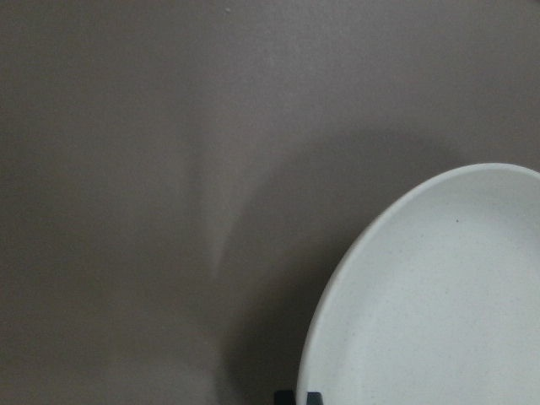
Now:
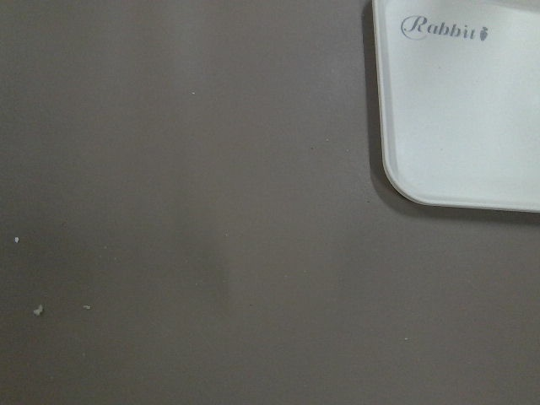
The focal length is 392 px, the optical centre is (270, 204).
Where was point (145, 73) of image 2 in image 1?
out of view
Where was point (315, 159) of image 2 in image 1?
out of view
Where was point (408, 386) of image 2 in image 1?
[207, 47]
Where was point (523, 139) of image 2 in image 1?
out of view
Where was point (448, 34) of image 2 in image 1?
out of view
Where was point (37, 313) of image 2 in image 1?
out of view
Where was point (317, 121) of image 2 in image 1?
out of view
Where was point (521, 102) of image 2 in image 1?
out of view
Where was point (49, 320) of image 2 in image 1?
out of view
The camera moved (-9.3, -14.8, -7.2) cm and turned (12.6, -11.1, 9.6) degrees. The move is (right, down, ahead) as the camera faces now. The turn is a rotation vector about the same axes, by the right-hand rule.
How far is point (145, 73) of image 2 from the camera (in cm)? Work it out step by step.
Match in image 1: out of view, so can't triangulate
Depth ≈ 29.9 cm
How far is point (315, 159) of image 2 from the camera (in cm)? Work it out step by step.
Match in image 1: out of view, so can't triangulate
Depth ≈ 29.9 cm
